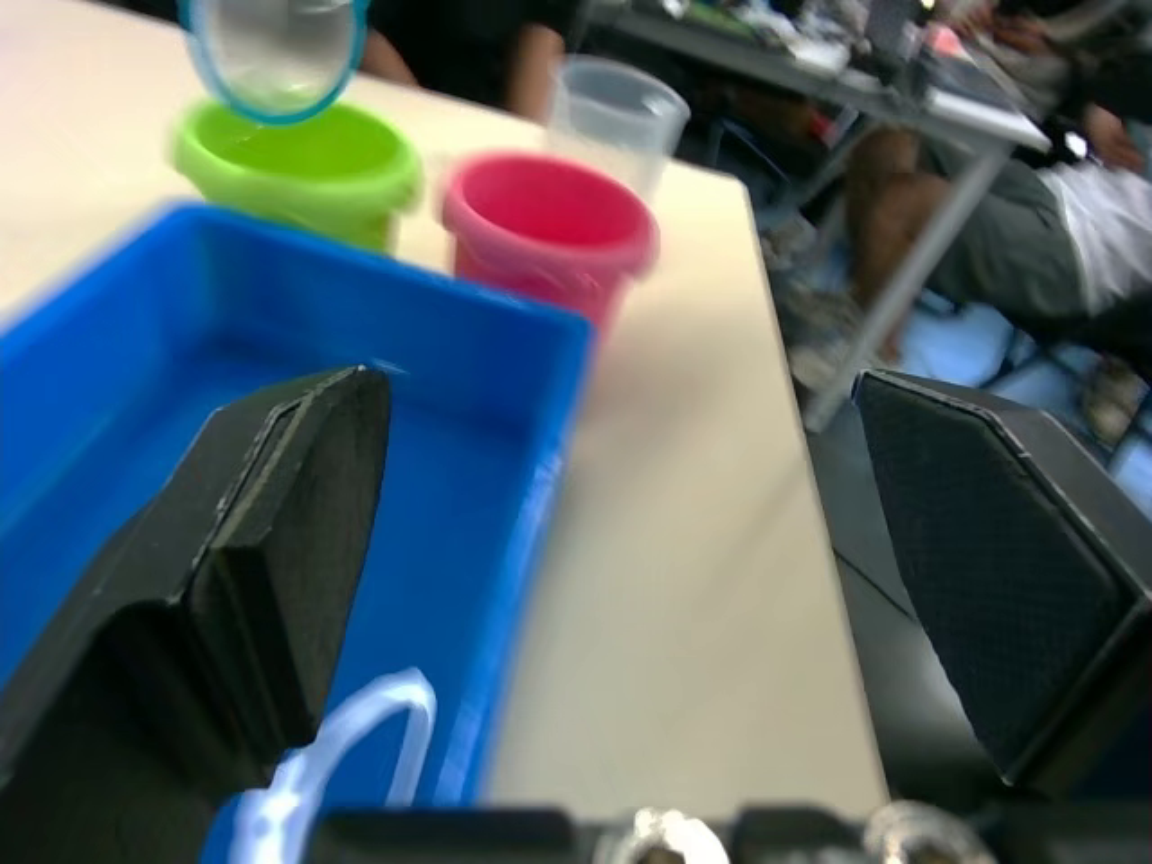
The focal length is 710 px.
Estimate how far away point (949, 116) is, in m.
0.985
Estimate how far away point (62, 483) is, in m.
0.259
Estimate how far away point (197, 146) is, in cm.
28.4
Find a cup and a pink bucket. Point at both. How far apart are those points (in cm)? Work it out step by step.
Cup: pixel (618, 121), depth ≈ 43.8 cm
Pink bucket: pixel (553, 260), depth ≈ 30.3 cm
Gap across the image ≈ 12.5 cm
Depth gap = 43.8 - 30.3 = 13.5 cm
Total distance = √(gap across the image² + depth gap²) = √(12.5² + 13.5²) = 18.4 cm
